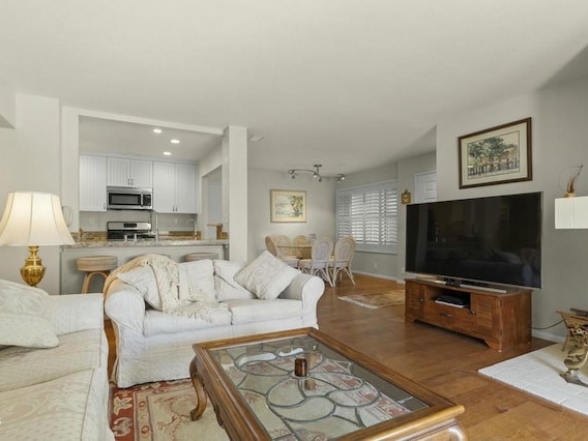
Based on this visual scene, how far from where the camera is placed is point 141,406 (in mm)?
1937

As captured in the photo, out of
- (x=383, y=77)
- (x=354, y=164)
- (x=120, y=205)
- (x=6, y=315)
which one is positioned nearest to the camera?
(x=6, y=315)

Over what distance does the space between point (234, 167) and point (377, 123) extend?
6.30 feet

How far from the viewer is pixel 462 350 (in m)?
2.88

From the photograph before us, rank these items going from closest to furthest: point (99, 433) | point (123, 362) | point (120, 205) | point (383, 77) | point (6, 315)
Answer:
point (99, 433) < point (6, 315) < point (123, 362) < point (383, 77) < point (120, 205)

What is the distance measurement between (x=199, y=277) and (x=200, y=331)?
0.67 metres

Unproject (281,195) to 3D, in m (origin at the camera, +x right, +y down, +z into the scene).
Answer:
(-0.31, -0.60, 7.73)

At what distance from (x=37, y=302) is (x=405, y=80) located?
10.3 ft

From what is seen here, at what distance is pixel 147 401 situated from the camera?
200 centimetres

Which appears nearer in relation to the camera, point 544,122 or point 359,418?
point 359,418

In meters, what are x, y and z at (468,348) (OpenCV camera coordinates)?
(1.54, 1.13, 2.93)

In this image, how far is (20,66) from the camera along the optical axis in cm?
266

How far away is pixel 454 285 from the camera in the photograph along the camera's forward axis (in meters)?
3.33

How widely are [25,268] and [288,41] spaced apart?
7.96 feet

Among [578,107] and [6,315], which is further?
[578,107]

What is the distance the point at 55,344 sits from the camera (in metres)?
1.57

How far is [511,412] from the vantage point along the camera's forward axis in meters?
1.91

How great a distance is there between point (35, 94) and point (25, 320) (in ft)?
9.09

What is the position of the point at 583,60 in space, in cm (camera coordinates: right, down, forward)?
(233, -129, 269)

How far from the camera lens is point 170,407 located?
191 centimetres

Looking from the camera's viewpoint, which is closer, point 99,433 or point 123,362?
point 99,433

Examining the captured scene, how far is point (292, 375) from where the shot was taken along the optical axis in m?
1.49

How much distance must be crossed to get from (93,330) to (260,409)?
47.0 inches
